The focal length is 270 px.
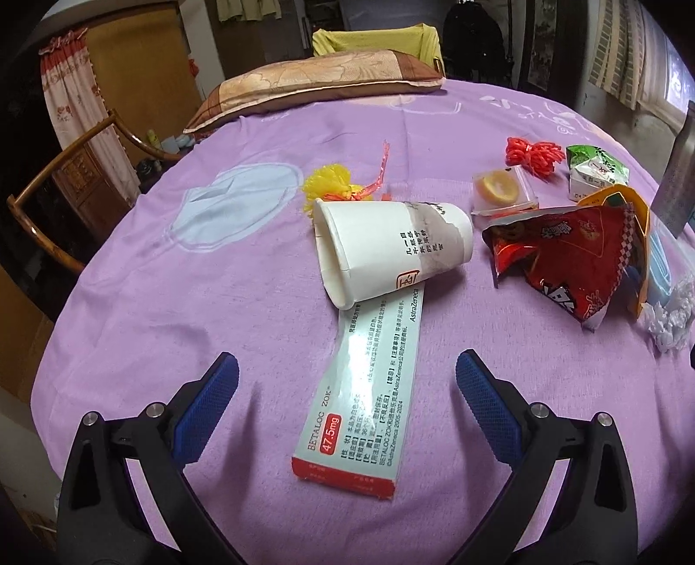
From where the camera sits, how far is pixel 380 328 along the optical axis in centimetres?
13.4

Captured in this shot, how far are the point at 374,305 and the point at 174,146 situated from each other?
2.04m

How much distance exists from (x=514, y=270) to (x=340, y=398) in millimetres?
132

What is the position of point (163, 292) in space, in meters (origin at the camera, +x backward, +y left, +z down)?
(-0.176, 0.146, 0.010)

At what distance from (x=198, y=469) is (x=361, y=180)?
246mm

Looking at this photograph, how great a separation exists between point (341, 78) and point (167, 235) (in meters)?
0.45

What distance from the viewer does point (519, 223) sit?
5.39 inches

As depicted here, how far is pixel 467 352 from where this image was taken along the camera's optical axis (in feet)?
0.34

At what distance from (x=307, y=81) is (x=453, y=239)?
1.629 feet

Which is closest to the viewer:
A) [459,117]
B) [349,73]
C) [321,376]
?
[321,376]

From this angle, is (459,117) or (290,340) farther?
(459,117)

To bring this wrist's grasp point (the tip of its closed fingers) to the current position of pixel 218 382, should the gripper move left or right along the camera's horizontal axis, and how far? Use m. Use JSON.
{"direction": "left", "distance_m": 0.049}

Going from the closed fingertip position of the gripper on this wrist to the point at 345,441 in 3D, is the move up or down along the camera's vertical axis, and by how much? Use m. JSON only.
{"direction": "down", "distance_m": 0.034}

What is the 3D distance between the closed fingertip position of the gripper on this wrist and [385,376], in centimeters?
2.4

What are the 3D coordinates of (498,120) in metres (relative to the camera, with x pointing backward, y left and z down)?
(-0.327, -0.245, -0.258)

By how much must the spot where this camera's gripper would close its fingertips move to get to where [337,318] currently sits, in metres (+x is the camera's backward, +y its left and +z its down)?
(-0.016, 0.005, -0.013)

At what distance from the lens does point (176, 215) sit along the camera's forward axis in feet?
0.79

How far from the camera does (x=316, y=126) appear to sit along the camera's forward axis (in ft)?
1.15

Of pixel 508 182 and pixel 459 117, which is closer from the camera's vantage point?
pixel 508 182

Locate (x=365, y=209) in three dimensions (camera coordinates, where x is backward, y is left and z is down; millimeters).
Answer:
(-122, -8, -33)

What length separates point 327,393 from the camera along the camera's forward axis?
117 millimetres

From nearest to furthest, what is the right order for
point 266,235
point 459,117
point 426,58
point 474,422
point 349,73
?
1. point 474,422
2. point 266,235
3. point 459,117
4. point 349,73
5. point 426,58

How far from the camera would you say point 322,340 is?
140 mm

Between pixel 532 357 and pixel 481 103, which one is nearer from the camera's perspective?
pixel 532 357

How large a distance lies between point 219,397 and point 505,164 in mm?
316

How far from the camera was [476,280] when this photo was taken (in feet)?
0.49

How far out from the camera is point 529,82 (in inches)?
42.98
